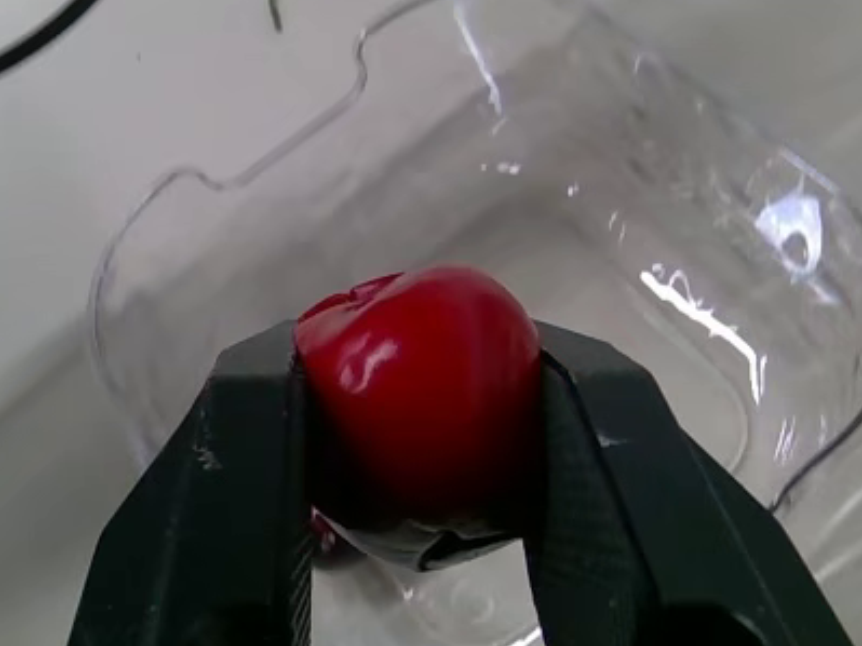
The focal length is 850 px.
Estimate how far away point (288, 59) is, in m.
0.33
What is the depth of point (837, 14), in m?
0.26
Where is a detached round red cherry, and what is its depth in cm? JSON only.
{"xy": [420, 357], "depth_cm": 7.6}
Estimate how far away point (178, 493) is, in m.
0.07
